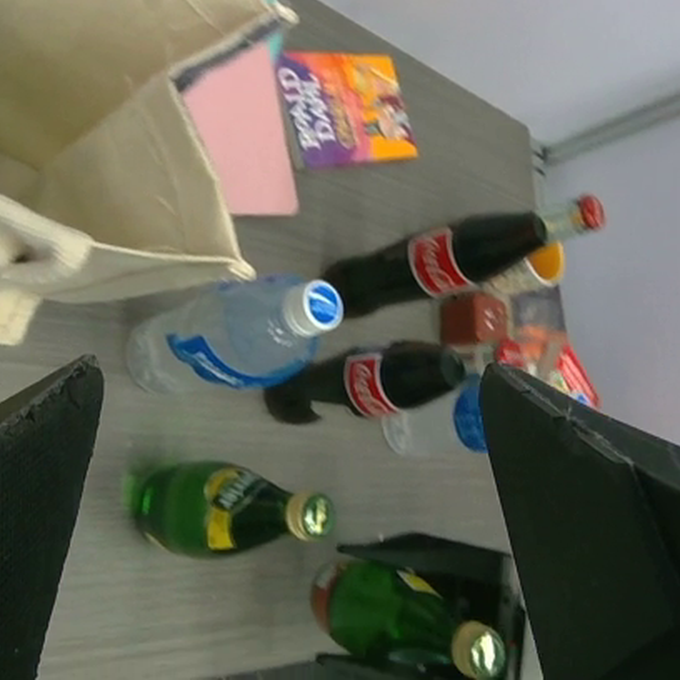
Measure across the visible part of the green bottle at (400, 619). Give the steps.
Physical size: about 14.4 cm
Edge pixels: (311, 597), (504, 645)
Size in pixels = sqrt((504 - 311)^2 + (645 - 597)^2) = 199 px
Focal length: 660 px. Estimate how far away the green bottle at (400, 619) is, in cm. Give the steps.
Depth = focal length * physical size / size in pixels = 660 * 14.4 / 199 = 47.8 cm
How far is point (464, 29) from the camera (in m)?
0.822
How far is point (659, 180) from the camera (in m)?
0.963
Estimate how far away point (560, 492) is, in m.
0.099
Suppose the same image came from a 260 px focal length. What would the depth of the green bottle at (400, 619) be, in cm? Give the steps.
Depth = focal length * physical size / size in pixels = 260 * 14.4 / 199 = 18.8 cm
